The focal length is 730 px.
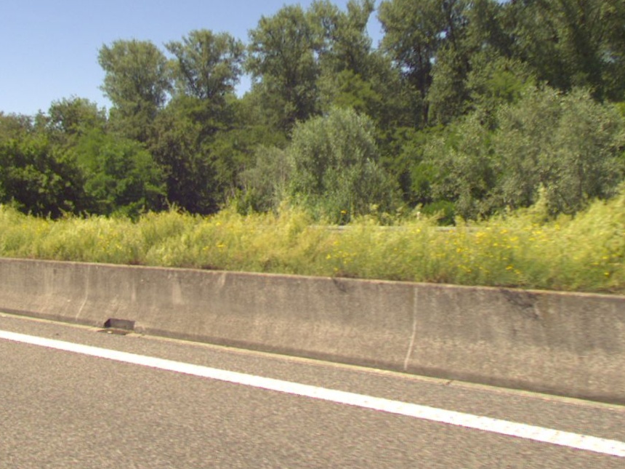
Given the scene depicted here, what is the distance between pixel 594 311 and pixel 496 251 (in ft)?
3.59

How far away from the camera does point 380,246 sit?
8370mm

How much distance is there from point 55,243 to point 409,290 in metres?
6.13

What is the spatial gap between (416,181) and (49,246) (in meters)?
36.3

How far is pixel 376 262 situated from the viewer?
792 centimetres

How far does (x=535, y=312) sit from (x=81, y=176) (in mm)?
59707

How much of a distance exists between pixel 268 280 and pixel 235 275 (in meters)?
0.47

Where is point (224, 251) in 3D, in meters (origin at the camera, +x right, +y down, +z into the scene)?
(-1.09, 0.21, 8.87)

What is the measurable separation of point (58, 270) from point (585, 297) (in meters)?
7.07

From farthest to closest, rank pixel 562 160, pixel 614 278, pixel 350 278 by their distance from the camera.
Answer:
pixel 562 160 → pixel 350 278 → pixel 614 278

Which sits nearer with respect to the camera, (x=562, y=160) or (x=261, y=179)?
(x=562, y=160)

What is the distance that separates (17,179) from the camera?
56.1m

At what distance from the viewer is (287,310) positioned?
801cm

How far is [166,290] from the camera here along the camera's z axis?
8985 millimetres

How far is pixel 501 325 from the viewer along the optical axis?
6.76 metres

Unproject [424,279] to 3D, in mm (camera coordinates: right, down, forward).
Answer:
(1074, 427, 7435)

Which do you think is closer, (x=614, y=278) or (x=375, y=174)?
(x=614, y=278)

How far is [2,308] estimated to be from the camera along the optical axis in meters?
10.7

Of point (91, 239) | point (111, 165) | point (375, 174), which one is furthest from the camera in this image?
point (111, 165)

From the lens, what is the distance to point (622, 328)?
6.26 metres

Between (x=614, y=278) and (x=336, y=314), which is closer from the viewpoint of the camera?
(x=614, y=278)

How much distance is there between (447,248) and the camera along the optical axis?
25.1 ft

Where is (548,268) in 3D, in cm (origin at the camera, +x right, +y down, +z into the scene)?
(203, 29, 676)
